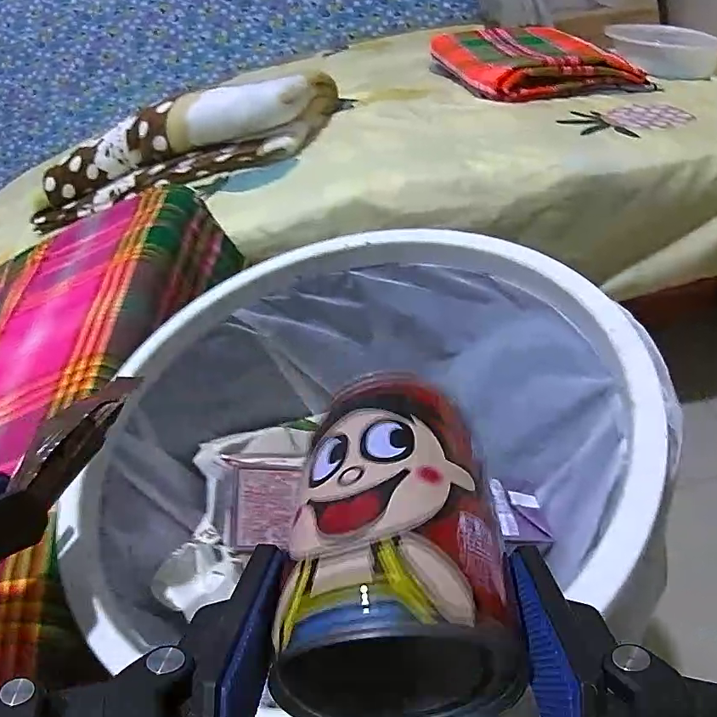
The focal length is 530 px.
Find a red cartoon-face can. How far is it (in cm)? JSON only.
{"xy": [396, 627], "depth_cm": 8.2}
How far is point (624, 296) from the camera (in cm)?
54.7
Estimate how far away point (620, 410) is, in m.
0.175
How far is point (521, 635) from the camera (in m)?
0.093
